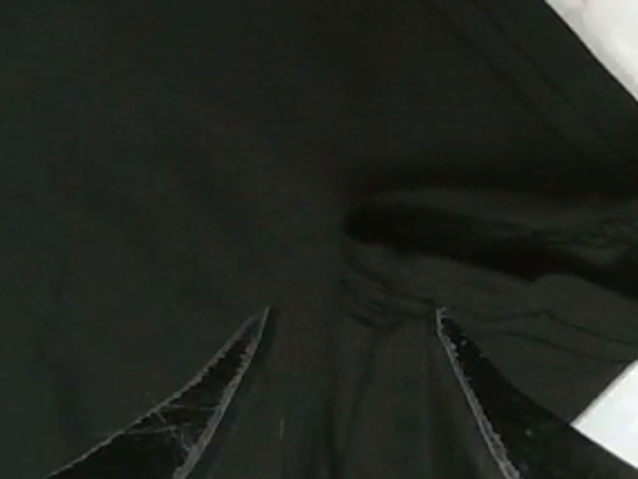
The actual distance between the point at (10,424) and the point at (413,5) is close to 14.4cm.
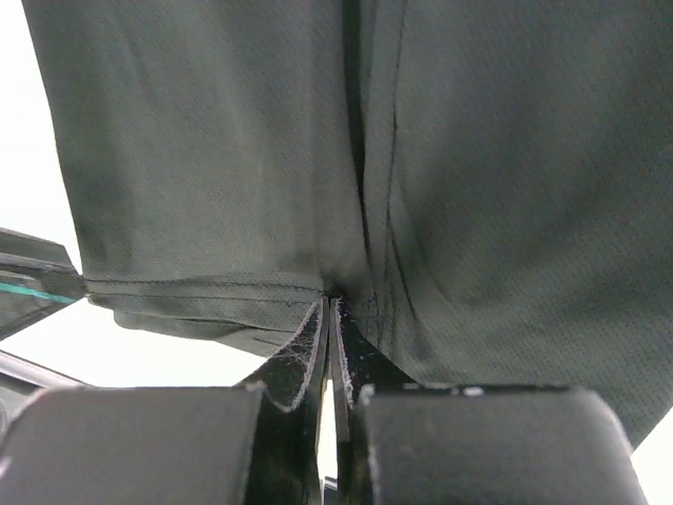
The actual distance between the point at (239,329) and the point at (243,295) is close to 1.8cm.
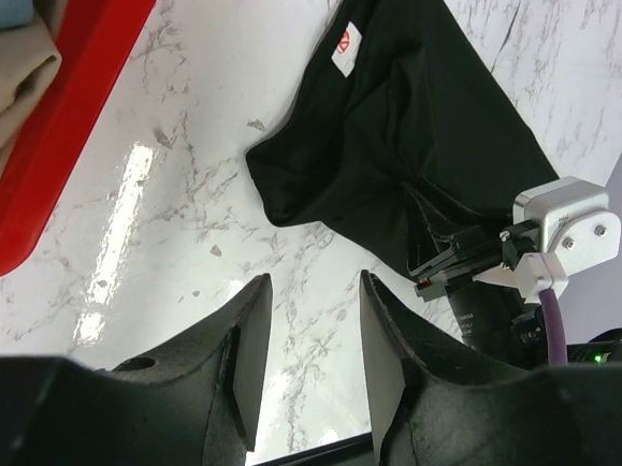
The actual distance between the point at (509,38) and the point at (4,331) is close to 48.6cm.
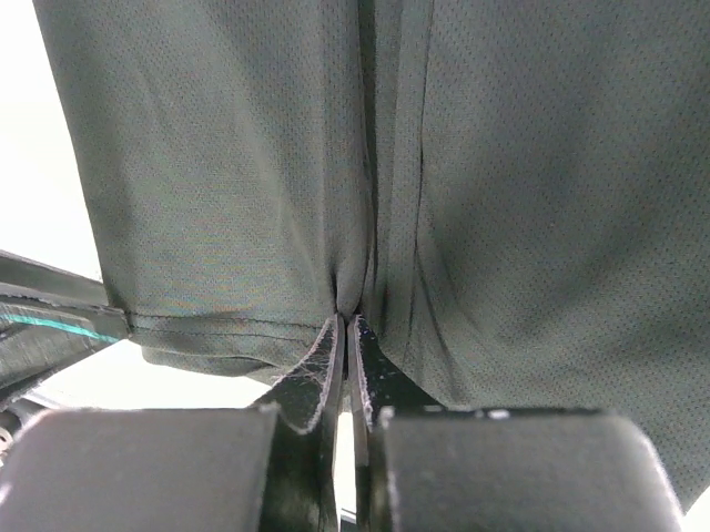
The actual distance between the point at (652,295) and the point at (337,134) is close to 9.3cm.
